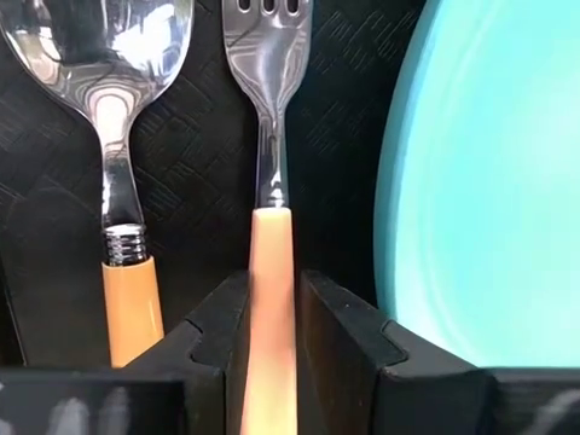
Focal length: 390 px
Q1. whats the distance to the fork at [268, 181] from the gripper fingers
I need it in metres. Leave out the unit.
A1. 0.030

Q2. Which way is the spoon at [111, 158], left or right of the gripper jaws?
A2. left

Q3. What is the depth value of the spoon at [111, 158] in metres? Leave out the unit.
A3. 0.093

